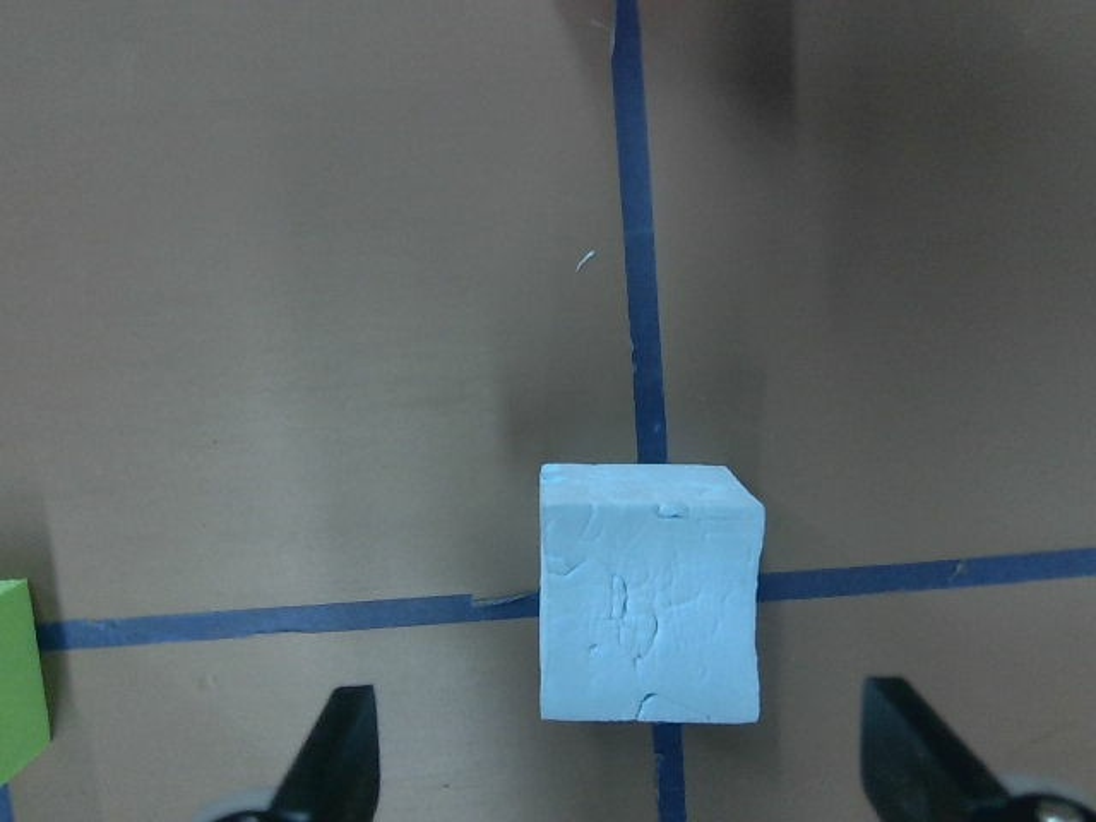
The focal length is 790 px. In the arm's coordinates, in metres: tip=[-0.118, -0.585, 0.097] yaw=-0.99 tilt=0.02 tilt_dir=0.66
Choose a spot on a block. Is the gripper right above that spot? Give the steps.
Block: at (648, 547)
Going straight down, the gripper lands at: (601, 615)
Error right in the image ≈ 0.012 m
Error up in the image ≈ 0.018 m
Image right, in the arm's axes = (cos(yaw), sin(yaw)) = (cos(-0.99), sin(-0.99)) = (0.549, -0.836)
Image up, in the arm's axes = (-sin(yaw), cos(yaw)) = (0.836, 0.549)
Move = error right × image right + error up × image up = 0.012 × (0.549, -0.836) + 0.018 × (0.836, 0.549) = (0.022, 0.000) m
Target = tip + move = (-0.118, -0.585) + (0.022, 0.000) = (-0.096, -0.585) m
Length of the move = √(0.022² + 0.000²) = 0.022 m
Lined up (within 0.02 m)? 0.022 ≥ 0.02, so no
